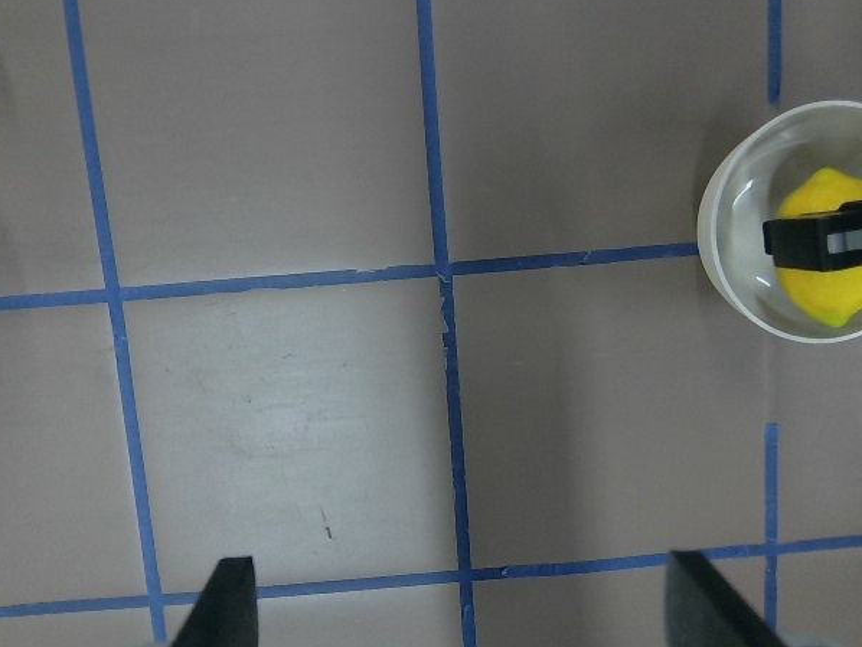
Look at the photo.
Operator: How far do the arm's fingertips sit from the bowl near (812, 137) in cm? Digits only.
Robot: 44.2
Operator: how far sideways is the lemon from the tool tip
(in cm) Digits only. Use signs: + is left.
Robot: -25.9
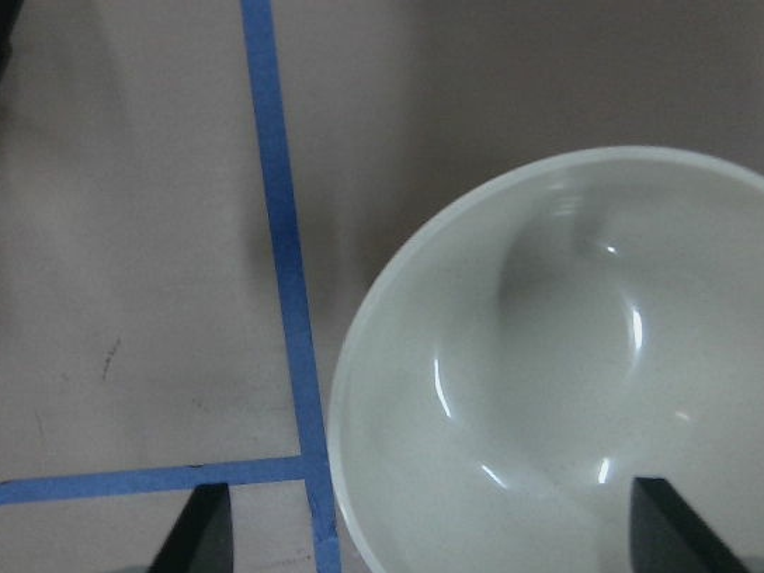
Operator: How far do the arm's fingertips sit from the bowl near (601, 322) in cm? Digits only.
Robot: 10.9
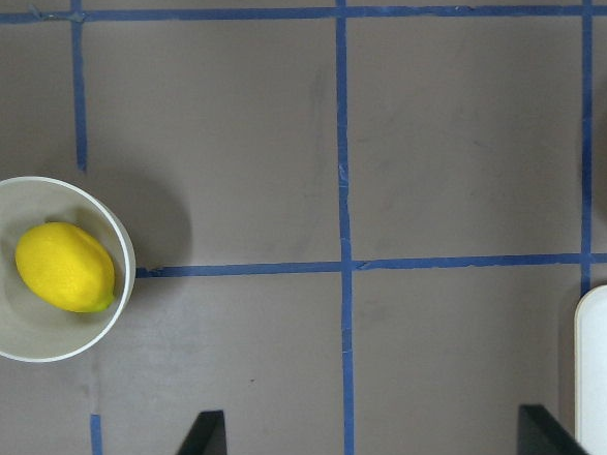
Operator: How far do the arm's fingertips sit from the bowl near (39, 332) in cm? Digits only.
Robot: 38.2
